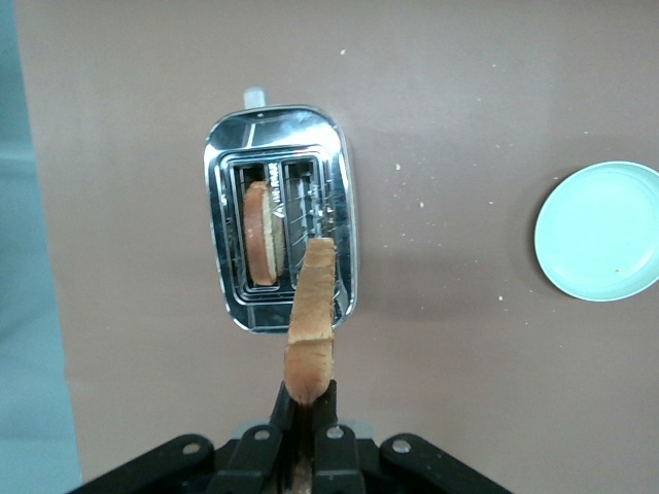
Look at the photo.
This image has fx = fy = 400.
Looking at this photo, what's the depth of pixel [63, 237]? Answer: 64.3 cm from the camera.
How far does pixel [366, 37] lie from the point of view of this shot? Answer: That's 54.9 cm.
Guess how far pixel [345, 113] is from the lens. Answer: I'd estimate 57.1 cm.
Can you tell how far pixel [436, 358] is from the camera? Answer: I'd estimate 63.2 cm.
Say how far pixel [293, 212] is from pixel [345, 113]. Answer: Around 21.9 cm.
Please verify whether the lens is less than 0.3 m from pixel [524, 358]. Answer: no
